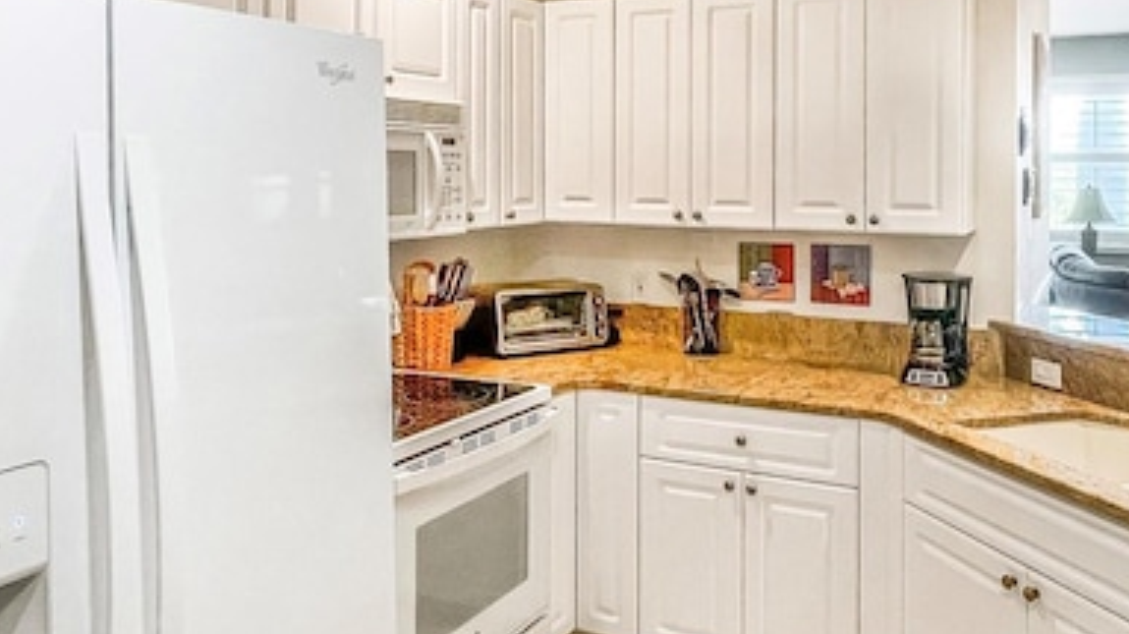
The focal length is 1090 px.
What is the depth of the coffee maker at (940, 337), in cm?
331.2
